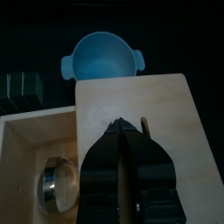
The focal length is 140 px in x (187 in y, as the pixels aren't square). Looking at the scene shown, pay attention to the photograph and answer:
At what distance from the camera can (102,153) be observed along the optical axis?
83mm

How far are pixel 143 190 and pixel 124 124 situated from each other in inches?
2.34

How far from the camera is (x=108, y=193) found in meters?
0.07

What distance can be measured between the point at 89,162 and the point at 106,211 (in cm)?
2.1

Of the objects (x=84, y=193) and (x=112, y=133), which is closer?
(x=84, y=193)

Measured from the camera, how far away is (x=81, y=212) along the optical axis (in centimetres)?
6.5

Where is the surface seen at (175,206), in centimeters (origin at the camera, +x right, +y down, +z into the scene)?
(3.0, 3.4, 6.5)

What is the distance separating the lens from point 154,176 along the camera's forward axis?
0.231ft

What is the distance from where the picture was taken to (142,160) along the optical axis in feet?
0.25

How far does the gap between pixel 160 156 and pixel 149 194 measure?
0.057ft

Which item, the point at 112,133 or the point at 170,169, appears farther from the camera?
the point at 112,133

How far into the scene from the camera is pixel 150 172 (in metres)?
0.07

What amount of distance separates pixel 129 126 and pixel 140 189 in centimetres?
5.5

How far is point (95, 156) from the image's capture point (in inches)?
3.17

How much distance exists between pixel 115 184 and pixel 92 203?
1.3 centimetres

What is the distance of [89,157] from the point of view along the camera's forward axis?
8.0 cm

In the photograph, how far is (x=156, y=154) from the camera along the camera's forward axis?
0.08 metres

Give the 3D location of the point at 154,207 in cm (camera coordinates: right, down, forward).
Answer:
(2.0, 3.4, 6.5)

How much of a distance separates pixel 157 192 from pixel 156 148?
0.02m

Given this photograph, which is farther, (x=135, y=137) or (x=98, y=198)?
(x=135, y=137)

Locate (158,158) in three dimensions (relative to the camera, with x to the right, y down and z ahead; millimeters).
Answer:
(26, 19, 76)
